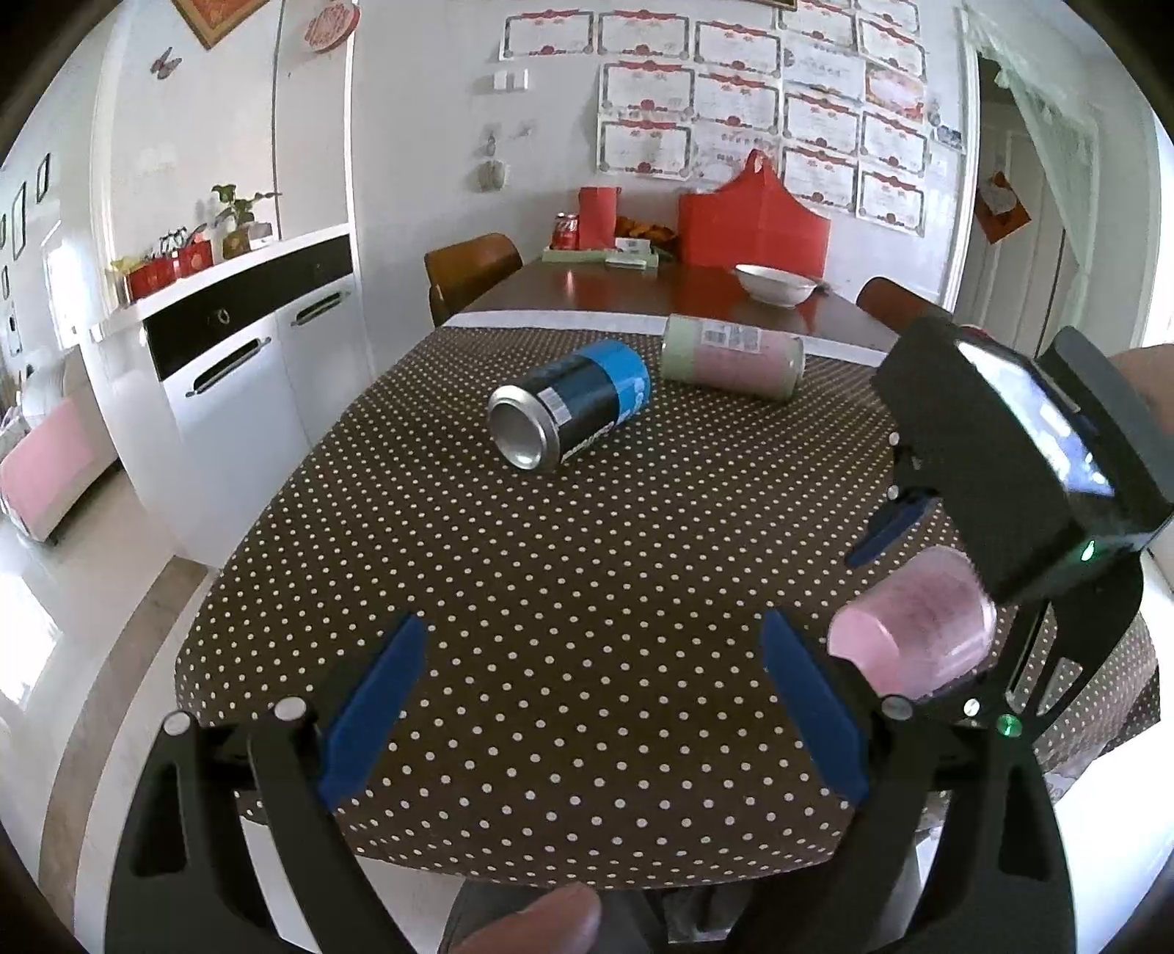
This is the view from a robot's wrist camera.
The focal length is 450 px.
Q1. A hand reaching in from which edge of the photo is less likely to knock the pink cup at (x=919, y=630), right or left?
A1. left

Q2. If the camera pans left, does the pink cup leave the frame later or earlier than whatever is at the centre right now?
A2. earlier

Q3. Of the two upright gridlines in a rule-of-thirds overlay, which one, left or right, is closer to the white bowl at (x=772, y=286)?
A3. right

